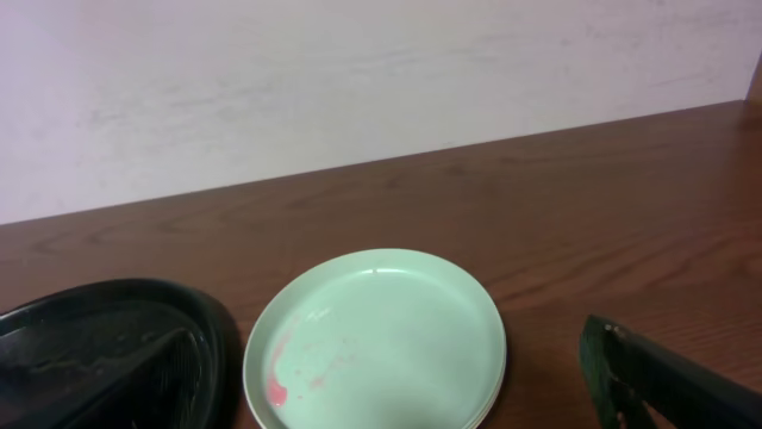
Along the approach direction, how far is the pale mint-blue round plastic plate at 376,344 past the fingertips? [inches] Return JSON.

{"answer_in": 6.2}

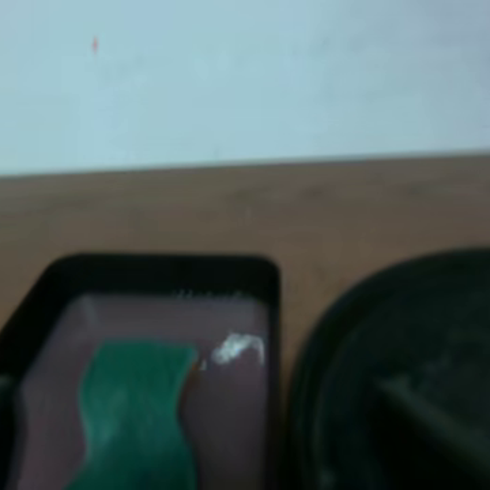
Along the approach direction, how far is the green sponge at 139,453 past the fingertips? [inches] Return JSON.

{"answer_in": 3.3}

